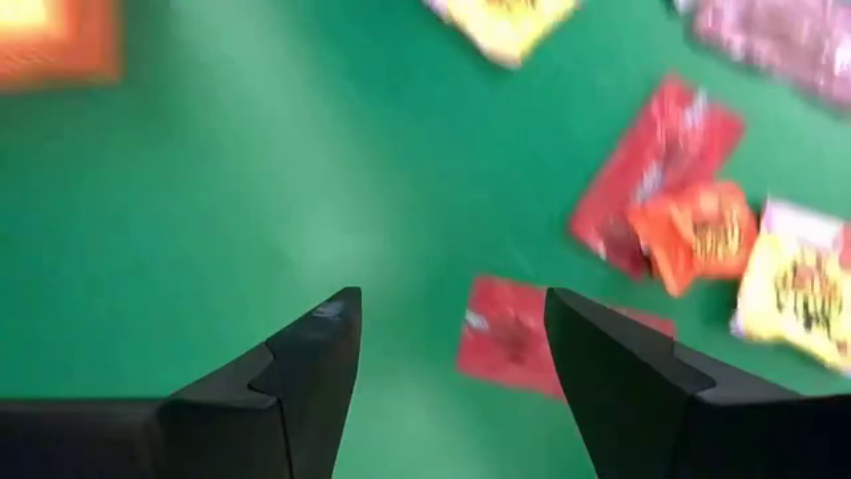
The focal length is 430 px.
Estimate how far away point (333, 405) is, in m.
0.080
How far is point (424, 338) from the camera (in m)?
0.236
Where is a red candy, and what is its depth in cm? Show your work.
Pixel: (512, 337)
Opposite edges: (507, 386), (530, 286)
Span in the image = √((530 - 507)² + (386 - 286)²) = 103 px
Real span ≈ 5.5 cm
Depth = focal length · real span / span in the image = 430 · 5.5 / 103 = 23.0 cm
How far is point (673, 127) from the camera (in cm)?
24.5
